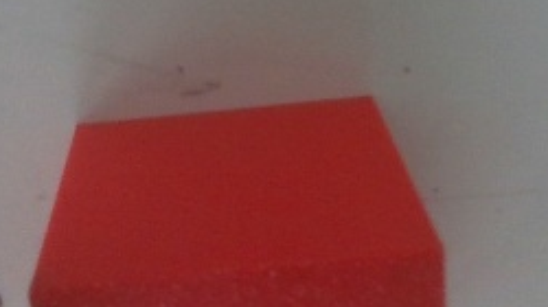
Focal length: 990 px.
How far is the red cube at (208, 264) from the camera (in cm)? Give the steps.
Actual size ≈ 5.0 cm
Edge pixels: (38, 264), (443, 264)
Size in the image = 443 − 38 = 405 px
Distance = focal length × actual size ÷ size in the image = 990 × 5.0 ÷ 405 = 12.2 cm
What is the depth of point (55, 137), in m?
0.161
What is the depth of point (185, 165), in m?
0.146
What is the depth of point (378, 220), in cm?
13.0
